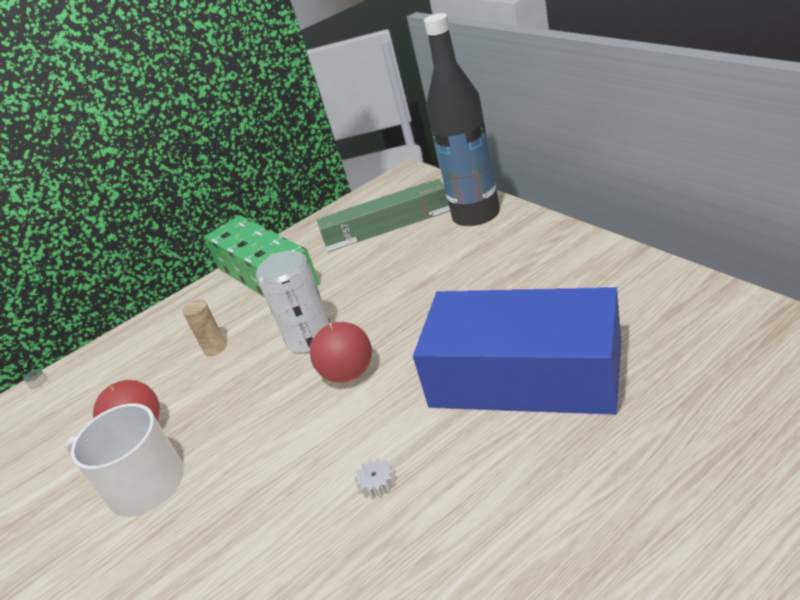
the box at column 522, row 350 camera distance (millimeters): 749
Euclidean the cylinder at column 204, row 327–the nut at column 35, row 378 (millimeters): 273
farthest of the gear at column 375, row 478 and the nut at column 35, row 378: nut
